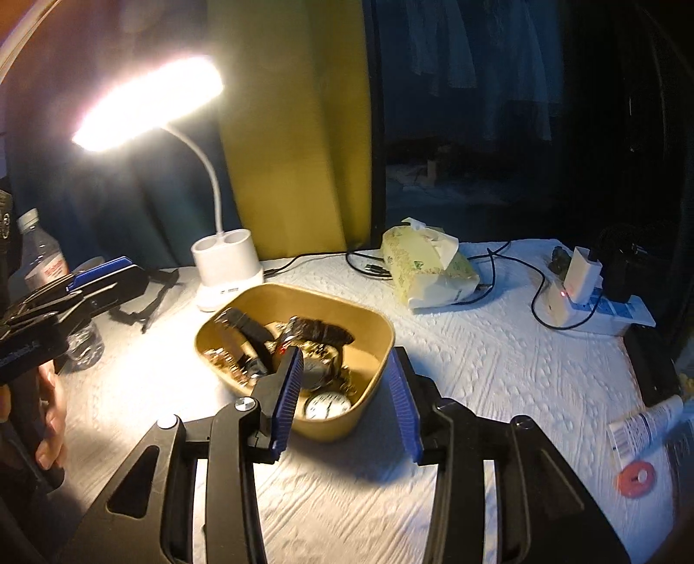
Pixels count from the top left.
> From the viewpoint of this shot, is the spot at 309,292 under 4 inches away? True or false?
False.
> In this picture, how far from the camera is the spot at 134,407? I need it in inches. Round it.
8
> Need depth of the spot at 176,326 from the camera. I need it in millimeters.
302
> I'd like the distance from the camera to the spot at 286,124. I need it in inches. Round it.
11
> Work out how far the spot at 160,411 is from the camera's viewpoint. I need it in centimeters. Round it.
20
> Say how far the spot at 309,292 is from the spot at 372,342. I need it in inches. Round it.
3
